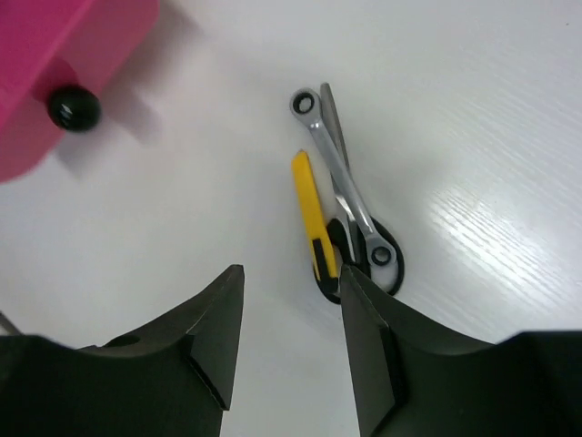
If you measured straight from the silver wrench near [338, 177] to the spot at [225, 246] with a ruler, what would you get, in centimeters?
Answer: 10.6 cm
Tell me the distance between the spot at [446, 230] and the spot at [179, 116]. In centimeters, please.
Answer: 22.2 cm
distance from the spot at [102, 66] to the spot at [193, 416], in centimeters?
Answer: 23.5 cm
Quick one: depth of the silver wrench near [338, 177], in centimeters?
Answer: 25.0 cm
